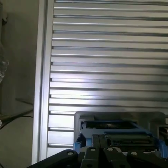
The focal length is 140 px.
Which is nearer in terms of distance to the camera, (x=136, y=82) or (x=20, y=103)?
(x=136, y=82)

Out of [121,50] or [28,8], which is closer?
[121,50]

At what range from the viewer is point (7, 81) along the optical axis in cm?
121.9

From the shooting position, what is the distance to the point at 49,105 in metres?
0.339

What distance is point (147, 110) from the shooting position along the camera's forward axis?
1.064 feet

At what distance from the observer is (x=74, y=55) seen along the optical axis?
0.343 metres

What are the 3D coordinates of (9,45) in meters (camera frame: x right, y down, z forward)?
(-0.661, -0.342, 1.242)

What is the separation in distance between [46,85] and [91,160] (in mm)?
271

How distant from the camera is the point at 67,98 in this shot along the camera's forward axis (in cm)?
33.7

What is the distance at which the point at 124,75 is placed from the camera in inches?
13.07

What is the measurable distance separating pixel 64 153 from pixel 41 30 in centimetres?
32.3

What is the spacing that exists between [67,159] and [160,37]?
0.351 metres

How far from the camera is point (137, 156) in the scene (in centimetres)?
10.0

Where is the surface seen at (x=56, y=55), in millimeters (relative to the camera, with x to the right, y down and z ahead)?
(-68, -72, 346)

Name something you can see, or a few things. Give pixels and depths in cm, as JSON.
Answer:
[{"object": "disk", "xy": [116, 130], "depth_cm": 21.6}]

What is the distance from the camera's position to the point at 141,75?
330 mm

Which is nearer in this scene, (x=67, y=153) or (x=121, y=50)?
(x=67, y=153)

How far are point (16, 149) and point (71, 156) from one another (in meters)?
1.318
